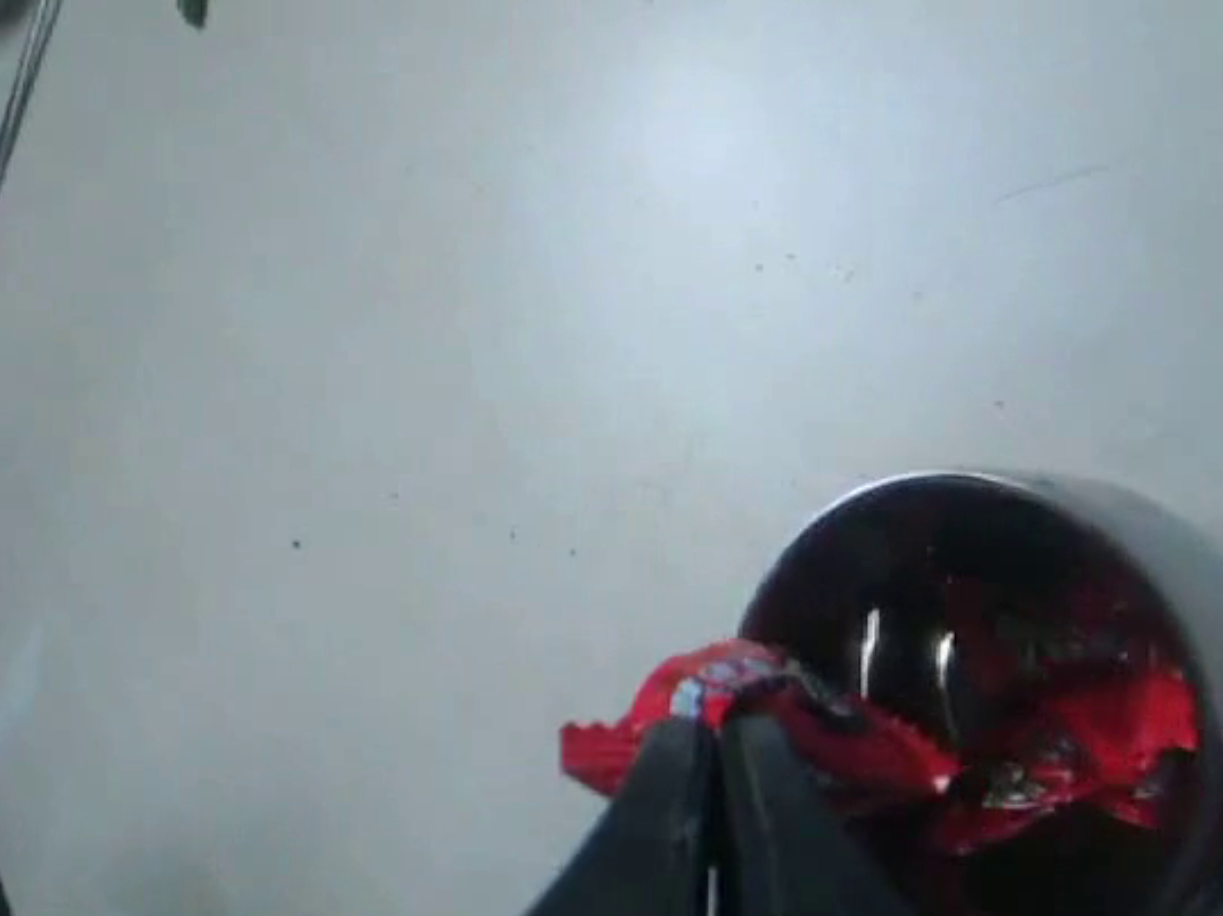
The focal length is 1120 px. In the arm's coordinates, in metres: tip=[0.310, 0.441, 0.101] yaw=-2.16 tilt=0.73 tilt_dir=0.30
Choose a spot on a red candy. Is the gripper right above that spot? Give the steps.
Red candy: pixel (684, 705)
Going straight down, the gripper lands at: (988, 725)
Offset right in the image ≈ -0.003 m
Offset up in the image ≈ 0.009 m
Image right, in the arm's axes = (cos(yaw), sin(yaw)) = (cos(-2.16), sin(-2.16)) = (-0.556, -0.831)
Image up, in the arm's axes = (-sin(yaw), cos(yaw)) = (0.831, -0.556)
Move = offset right · image right + offset up · image up = -0.003 · (-0.556, -0.831) + 0.009 · (0.831, -0.556) = (0.009, -0.003) m
New position = tip + move = (0.310, 0.441) + (0.009, -0.003) = (0.319, 0.438) m
Length of the move = √(0.009² + (-0.003)²) = 0.009 m
Lined up (within 0.02 m)? 0.009 < 0.02, so yes
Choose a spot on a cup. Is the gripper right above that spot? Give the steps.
Cup: pixel (1217, 598)
Going straight down, the gripper lands at: (988, 725)
Offset right in the image ≈ 0.038 m
Offset up in the image ≈ 0.022 m
Image right, in the arm's axes = (cos(yaw), sin(yaw)) = (cos(-2.16), sin(-2.16)) = (-0.556, -0.831)
Image up, in the arm's axes = (-sin(yaw), cos(yaw)) = (0.831, -0.556)
Move = offset right · image right + offset up · image up = 0.038 · (-0.556, -0.831) + 0.022 · (0.831, -0.556) = (-0.003, -0.044) m
New position = tip + move = (0.310, 0.441) + (-0.003, -0.044) = (0.307, 0.397) m
Length of the move = √((-0.003)² + (-0.044)²) = 0.044 m
Lined up (within 0.02 m)? 0.044 ≥ 0.02, so no
